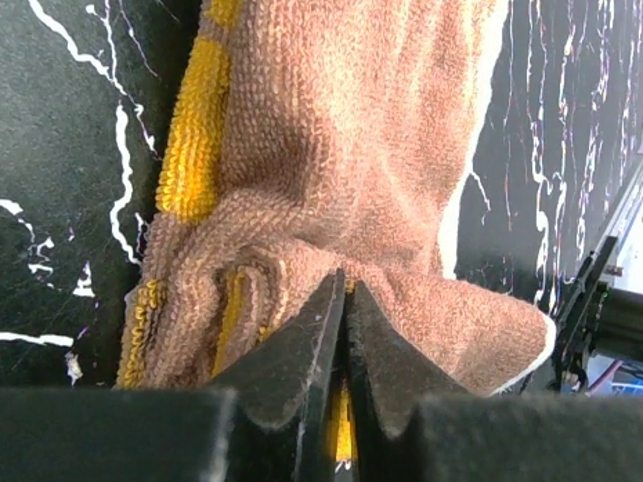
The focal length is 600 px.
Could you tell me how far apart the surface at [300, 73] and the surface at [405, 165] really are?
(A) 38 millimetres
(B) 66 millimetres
(B) 66 millimetres
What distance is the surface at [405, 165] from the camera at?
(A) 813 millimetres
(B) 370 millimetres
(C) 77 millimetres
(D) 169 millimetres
(D) 169 millimetres
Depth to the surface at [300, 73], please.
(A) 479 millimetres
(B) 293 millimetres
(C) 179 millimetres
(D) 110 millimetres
(D) 110 millimetres
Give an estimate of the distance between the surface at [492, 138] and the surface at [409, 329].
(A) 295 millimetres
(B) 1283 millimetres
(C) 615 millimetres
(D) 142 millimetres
(D) 142 millimetres
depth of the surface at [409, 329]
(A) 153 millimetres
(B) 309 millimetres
(A) 153 millimetres
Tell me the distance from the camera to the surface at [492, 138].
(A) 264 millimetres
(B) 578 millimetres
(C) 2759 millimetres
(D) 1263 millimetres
(A) 264 millimetres
